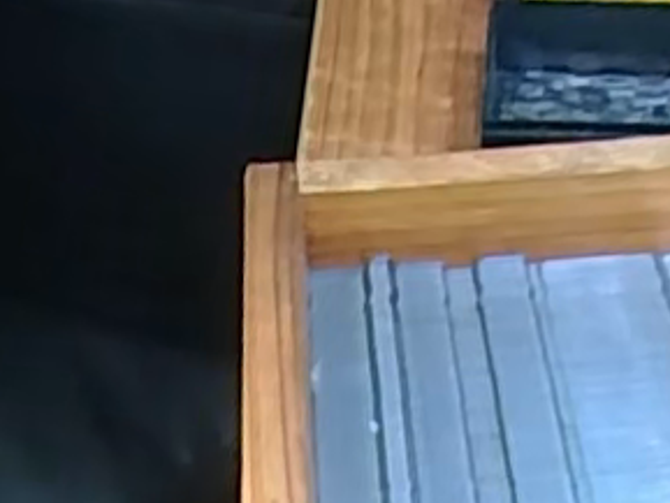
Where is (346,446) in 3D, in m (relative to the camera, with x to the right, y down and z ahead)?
(0.002, 0.042, 0.283)

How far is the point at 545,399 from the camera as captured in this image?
0.958ft

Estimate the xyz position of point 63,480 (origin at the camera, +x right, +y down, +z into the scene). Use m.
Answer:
(-0.153, 0.131, 0.763)

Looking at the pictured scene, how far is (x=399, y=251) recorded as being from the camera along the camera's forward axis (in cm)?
32.5

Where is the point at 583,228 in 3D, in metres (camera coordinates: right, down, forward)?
(0.061, -0.006, 0.322)

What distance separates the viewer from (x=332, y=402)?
0.974 feet

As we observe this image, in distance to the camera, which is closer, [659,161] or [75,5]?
[659,161]

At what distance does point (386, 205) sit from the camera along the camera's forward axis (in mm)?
314

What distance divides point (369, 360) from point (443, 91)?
118 millimetres

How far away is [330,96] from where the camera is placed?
0.398 metres

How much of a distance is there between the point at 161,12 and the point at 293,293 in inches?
21.26

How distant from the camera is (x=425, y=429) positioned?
28.5 cm

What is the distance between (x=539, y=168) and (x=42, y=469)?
0.528 m

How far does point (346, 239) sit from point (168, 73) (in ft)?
1.811

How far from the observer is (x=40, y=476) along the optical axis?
30.25 inches

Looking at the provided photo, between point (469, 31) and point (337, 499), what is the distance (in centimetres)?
19.4

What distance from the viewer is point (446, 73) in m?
0.401

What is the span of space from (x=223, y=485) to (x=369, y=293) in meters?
0.439

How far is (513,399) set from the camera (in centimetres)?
29.1
